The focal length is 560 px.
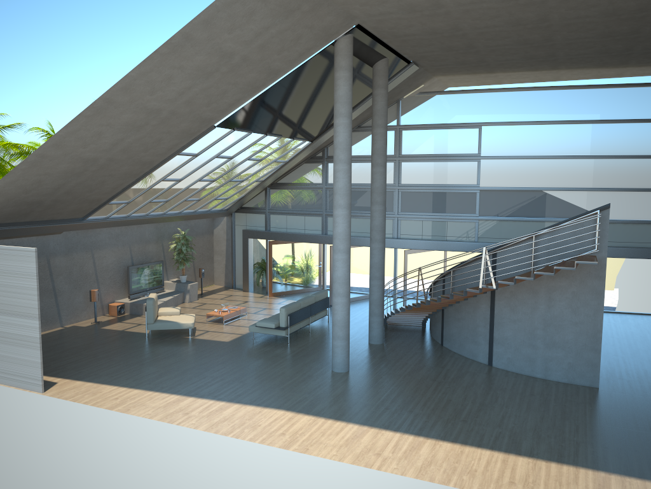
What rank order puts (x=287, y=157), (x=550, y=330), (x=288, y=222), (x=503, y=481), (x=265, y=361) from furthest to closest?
(x=288, y=222) → (x=287, y=157) → (x=265, y=361) → (x=550, y=330) → (x=503, y=481)

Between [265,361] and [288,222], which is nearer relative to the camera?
[265,361]

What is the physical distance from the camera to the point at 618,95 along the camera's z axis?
50.7 feet

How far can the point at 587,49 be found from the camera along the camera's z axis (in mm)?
13141

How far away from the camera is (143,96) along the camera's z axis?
9.98 m

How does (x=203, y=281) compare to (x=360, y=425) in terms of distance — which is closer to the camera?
(x=360, y=425)

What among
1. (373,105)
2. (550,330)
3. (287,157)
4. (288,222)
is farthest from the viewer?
(288,222)

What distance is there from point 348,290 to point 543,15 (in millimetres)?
6471

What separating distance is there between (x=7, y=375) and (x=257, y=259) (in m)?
12.6

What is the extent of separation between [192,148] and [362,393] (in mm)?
6842

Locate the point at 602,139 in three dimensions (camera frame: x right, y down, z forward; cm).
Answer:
(768, -290, 1565)

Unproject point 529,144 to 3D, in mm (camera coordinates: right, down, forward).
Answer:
(5847, -2846, 16129)

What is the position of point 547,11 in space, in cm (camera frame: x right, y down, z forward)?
(406, -424, 1030)

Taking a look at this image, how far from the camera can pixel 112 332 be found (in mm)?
14987

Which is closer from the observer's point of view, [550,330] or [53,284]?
[550,330]

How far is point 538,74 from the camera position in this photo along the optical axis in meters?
16.1

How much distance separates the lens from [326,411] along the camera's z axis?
991 cm

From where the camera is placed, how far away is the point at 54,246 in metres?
15.2

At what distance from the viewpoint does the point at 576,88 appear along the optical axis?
15612 mm

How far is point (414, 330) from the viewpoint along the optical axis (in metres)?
15.4

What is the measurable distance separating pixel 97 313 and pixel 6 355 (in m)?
5.71

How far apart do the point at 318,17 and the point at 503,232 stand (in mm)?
9174

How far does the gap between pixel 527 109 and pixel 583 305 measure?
7.11 metres
